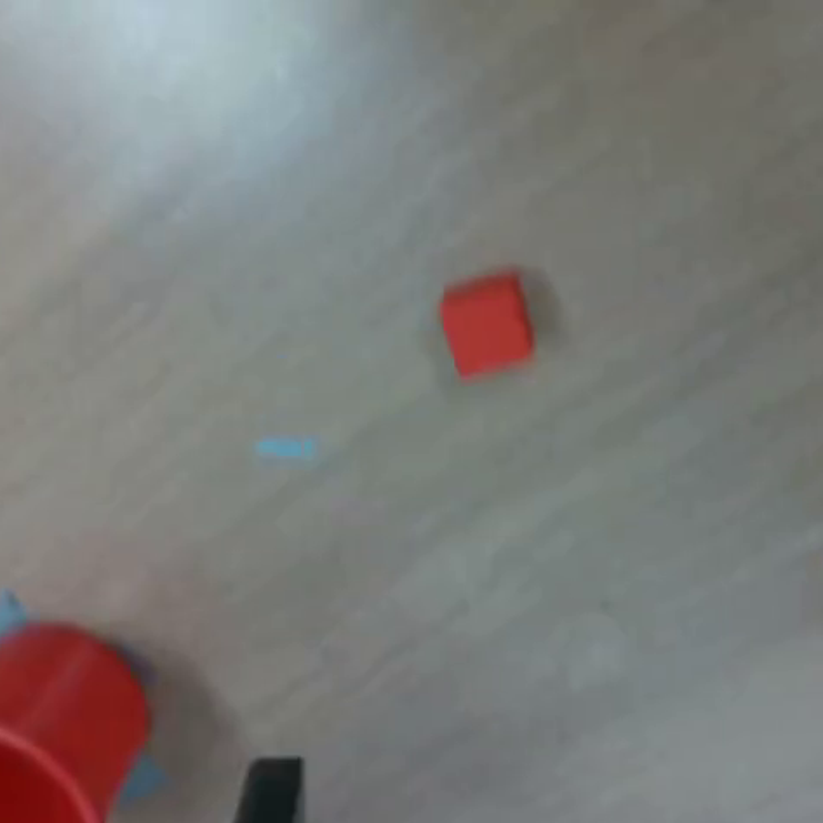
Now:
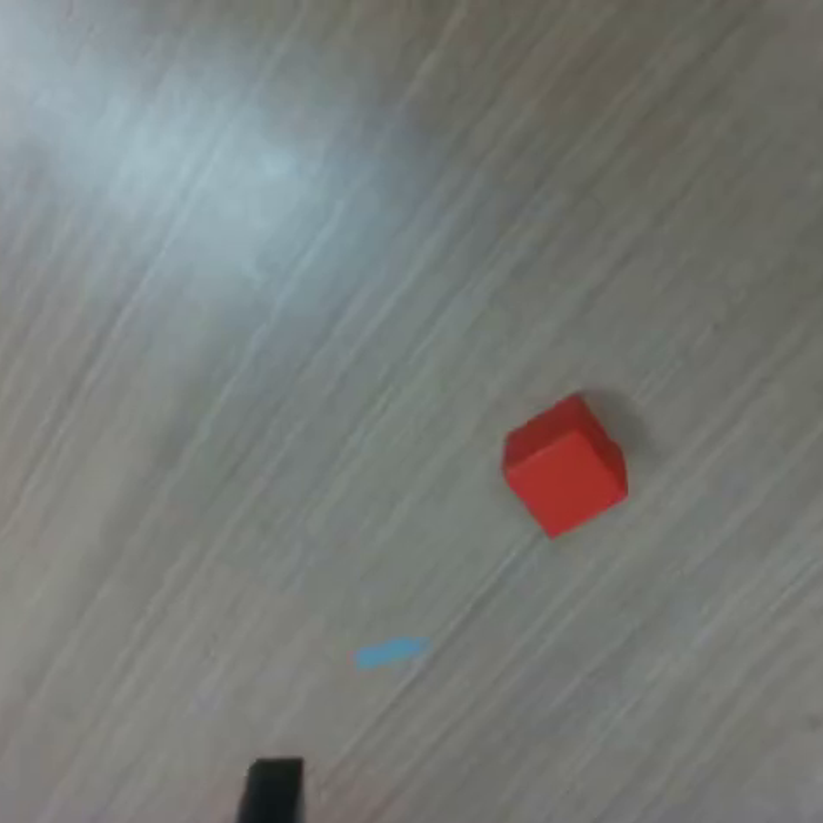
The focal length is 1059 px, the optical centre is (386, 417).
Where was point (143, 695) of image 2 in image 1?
[52, 433]
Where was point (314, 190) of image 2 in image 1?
[355, 23]
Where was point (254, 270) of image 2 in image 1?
[281, 77]
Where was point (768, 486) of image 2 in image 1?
[637, 389]
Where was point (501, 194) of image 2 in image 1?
[509, 78]
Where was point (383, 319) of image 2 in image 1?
[377, 155]
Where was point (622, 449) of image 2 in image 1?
[534, 327]
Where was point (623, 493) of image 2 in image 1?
[529, 352]
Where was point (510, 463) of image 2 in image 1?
[447, 304]
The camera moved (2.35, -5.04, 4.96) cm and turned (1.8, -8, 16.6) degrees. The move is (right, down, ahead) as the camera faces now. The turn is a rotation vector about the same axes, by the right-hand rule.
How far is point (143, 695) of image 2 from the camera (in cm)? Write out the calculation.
Match in image 1: (52, 433)
Lens distortion: small
Without the rotation = (52, 433) rotated by (-1.8, 8, -16.6) degrees = (229, 536)
Disparity in y = 536 − 695 = -159 px
Pixels from centre = 536 − 417 = 119 px
Depth = (focal length × move down − pixels from centre × move ahead) / disparity = (1059 × (-5.04) − 119 × 4.96) / (-159) = (-5337.36 − 590.24) / (-159) = -5927.6 / (-159) = 37.3 cm
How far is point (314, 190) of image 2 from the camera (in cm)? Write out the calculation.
Match in image 1: (355, 23)
Lens distortion: small
Without the rotation = (355, 23) rotated by (-1.8, 8, -16.6) degrees = (395, 64)
Disparity in y = 64 − 190 = -126 px
Pixels from centre = 64 − 417 = -353 px
Depth = (focal length × move down − pixels from centre × move ahead) / disparity = (1059 × (-5.04) − (-353) × 4.96) / (-126) = (-5337.36 − (-1750.88)) / (-126) = -3586.48 / (-126) = 28.5 cm
